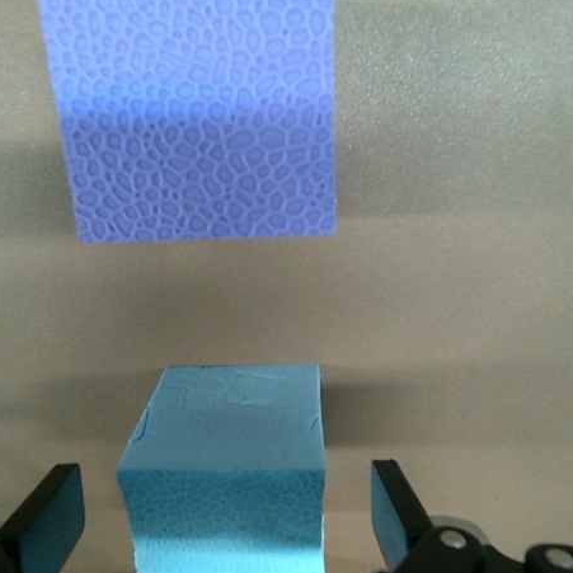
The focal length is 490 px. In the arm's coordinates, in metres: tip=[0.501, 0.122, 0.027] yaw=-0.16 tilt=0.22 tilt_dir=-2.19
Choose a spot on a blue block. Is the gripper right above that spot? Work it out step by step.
Blue block: pixel (228, 487)
Spot straight below the gripper: (228, 478)
Gap right in the picture ≈ 0.005 m
Gap up in the picture ≈ 0.019 m
Picture right, in the arm's axes = (cos(yaw), sin(yaw)) = (cos(-0.16), sin(-0.16)) = (0.987, -0.159)
Picture up, in the arm's axes = (-sin(yaw), cos(yaw)) = (0.159, 0.987)
Move = gap right × picture right + gap up × picture up = 0.005 × (0.987, -0.159) + 0.019 × (0.159, 0.987) = (0.008, 0.018) m
New position = tip + move = (0.501, 0.122) + (0.008, 0.018) = (0.509, 0.140) m
Length of the move = √(0.008² + 0.018²) = 0.01970 m
Lined up (within 0.02 m)? 0.01970 < 0.02, so yes
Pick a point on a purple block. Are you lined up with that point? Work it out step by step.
Purple block: pixel (196, 112)
Spot straight below the gripper: (228, 478)
Gap right in the picture ≈ 0.002 m
Gap up in the picture ≈ 0.112 m
Picture right, in the arm's axes = (cos(yaw), sin(yaw)) = (cos(-0.16), sin(-0.16)) = (0.987, -0.159)
Picture up, in the arm's axes = (-sin(yaw), cos(yaw)) = (0.159, 0.987)
Move = gap right × picture right + gap up × picture up = 0.002 × (0.987, -0.159) + 0.112 × (0.159, 0.987) = (0.020, 0.110) m
New position = tip + move = (0.501, 0.122) + (0.020, 0.110) = (0.521, 0.232) m
Length of the move = √(0.020² + 0.110²) = 0.112 m
Lined up (within 0.02 m)? 0.112 ≥ 0.02, so no
